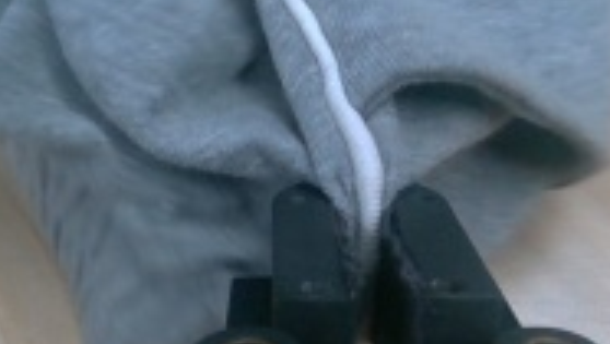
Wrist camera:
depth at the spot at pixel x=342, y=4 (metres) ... 0.10
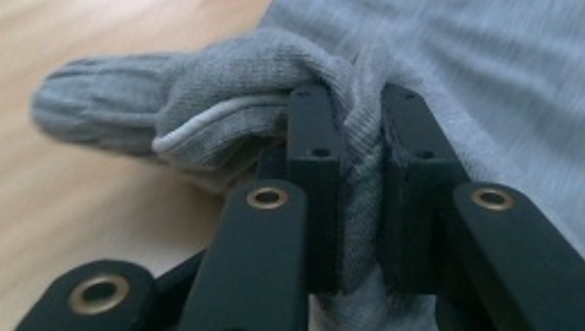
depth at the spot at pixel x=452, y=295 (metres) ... 0.08
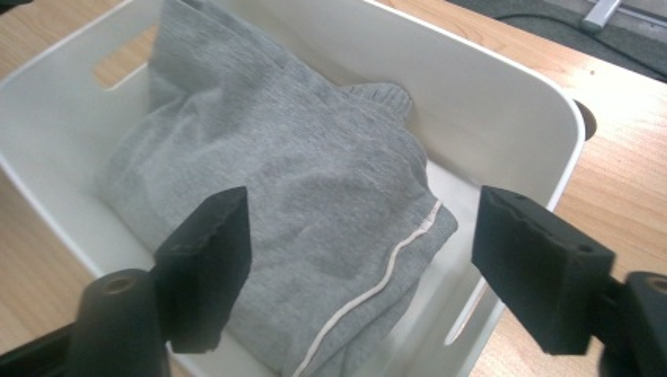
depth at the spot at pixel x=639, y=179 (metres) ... 0.25
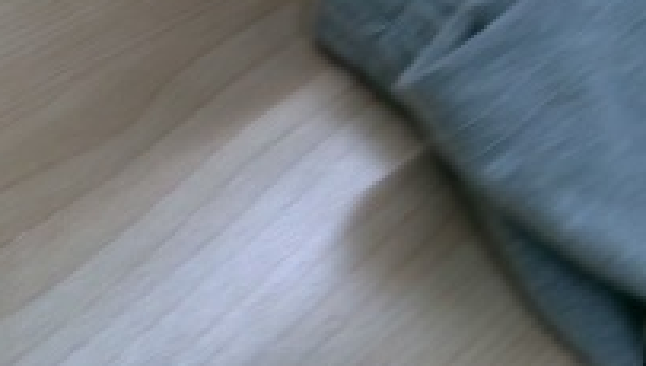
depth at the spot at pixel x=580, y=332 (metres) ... 0.14
